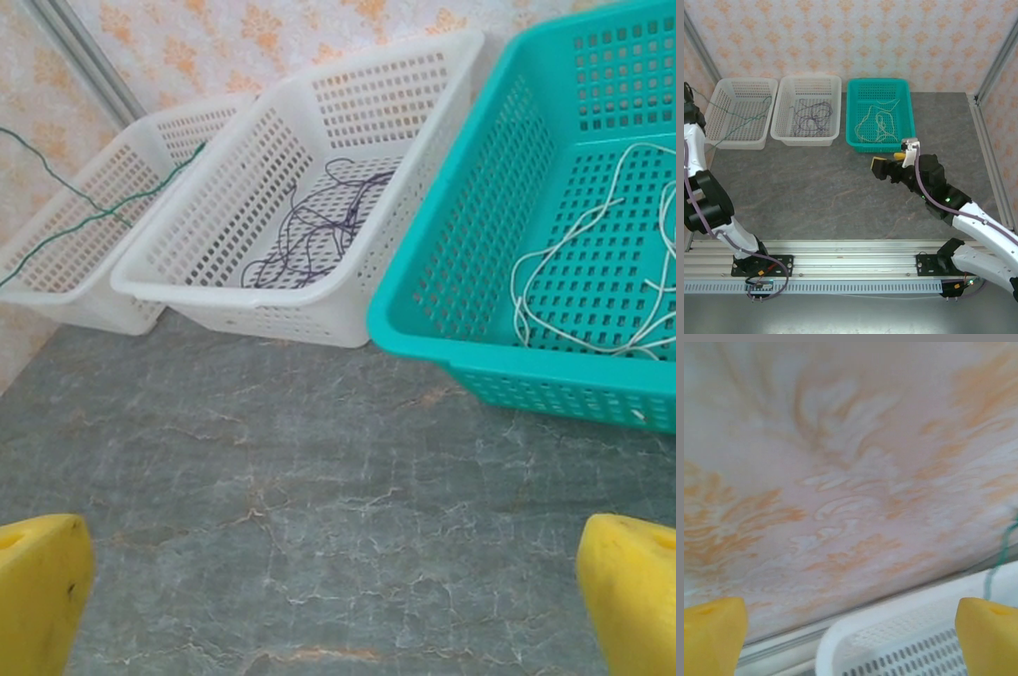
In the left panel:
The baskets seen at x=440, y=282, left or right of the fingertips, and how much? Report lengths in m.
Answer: Right by 0.07 m
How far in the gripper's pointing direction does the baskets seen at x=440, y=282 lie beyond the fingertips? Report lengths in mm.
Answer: 262 mm
